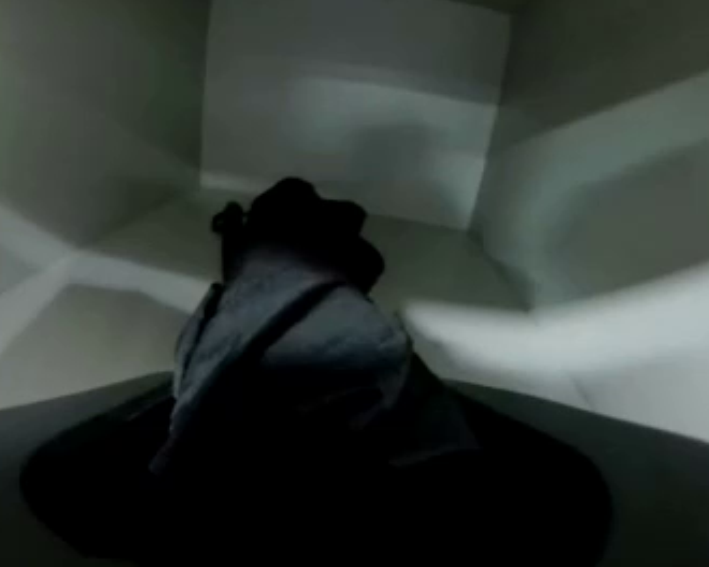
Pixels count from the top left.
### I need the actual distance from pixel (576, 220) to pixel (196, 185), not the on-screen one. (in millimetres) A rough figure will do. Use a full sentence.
The distance from pixel (576, 220) to pixel (196, 185) is 359 millimetres.

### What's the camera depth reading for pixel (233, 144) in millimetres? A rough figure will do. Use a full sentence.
The distance from the camera to pixel (233, 144) is 315 millimetres.

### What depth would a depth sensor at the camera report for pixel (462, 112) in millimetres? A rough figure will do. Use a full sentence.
Pixel (462, 112) lies at roughly 291 millimetres from the camera.

